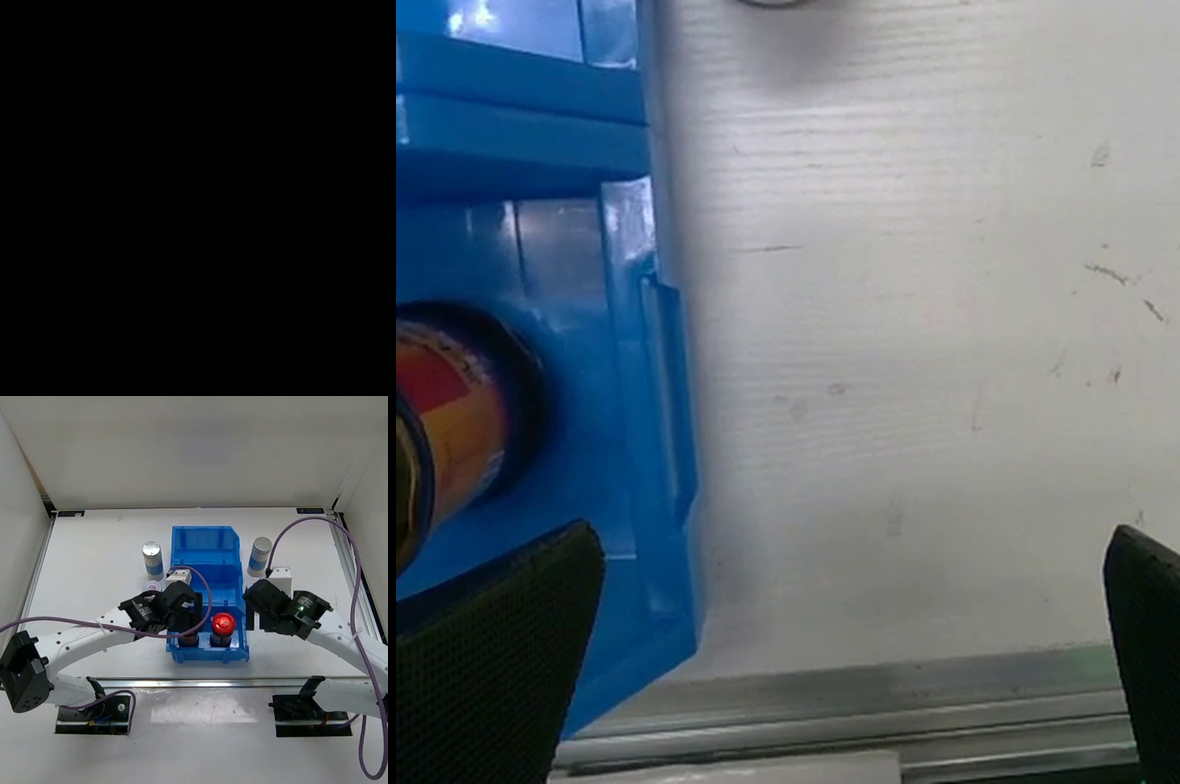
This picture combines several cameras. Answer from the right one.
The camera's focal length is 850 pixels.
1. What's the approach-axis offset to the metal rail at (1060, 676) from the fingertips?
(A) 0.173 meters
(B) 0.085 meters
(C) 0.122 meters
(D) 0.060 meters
D
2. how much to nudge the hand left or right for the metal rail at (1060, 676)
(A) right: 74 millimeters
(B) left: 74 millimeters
A
